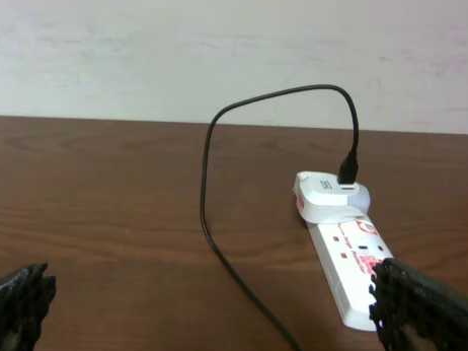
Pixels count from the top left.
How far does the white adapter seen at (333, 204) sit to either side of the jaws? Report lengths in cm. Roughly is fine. right by 13 cm
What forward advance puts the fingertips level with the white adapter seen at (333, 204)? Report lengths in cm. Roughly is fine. approx. 21 cm
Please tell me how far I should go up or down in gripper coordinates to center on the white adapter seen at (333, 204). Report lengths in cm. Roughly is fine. down by 9 cm
